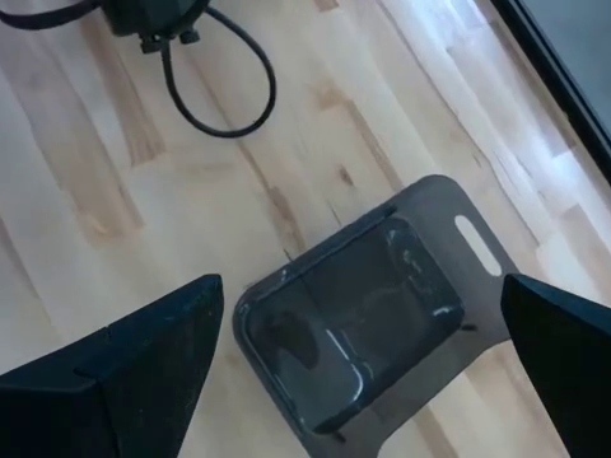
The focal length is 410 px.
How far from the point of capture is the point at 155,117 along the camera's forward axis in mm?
363

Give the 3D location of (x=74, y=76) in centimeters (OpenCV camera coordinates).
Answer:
(-19.3, -12.8, 35.8)

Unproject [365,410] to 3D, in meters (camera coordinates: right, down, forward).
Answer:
(0.050, 0.150, 0.338)

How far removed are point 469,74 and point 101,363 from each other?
0.471 m

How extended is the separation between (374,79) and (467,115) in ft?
0.351

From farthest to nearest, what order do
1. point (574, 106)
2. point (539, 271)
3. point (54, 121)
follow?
point (574, 106)
point (539, 271)
point (54, 121)

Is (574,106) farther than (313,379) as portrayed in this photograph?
Yes

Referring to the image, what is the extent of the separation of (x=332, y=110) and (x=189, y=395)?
0.347 meters

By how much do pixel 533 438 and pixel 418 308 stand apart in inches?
6.29

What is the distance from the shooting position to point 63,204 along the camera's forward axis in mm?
333

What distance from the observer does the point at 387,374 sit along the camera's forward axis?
1.141 ft

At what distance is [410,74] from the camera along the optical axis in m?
0.425

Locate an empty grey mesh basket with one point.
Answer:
(355, 312)

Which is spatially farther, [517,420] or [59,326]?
[517,420]

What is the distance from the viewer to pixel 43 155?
13.31 inches

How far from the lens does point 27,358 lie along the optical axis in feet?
0.997

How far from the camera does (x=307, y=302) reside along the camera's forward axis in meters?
0.350

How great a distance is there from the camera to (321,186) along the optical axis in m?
0.377
